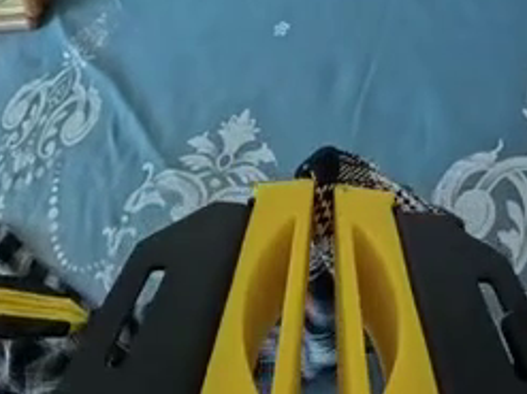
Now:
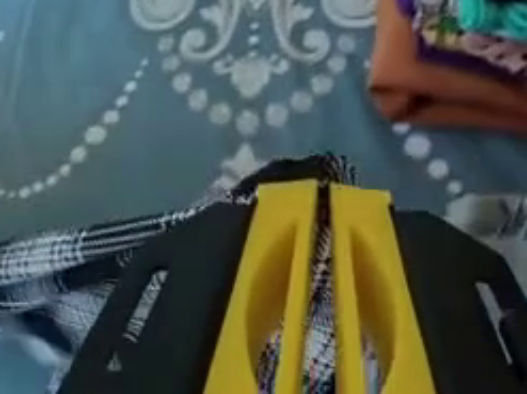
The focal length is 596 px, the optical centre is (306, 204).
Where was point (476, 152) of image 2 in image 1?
out of view
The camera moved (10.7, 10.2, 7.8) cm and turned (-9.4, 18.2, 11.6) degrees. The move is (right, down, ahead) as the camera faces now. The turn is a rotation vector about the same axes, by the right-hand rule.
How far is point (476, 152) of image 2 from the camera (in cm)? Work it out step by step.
Same point in image 1: out of view, so can't triangulate
Depth ≈ 50.8 cm
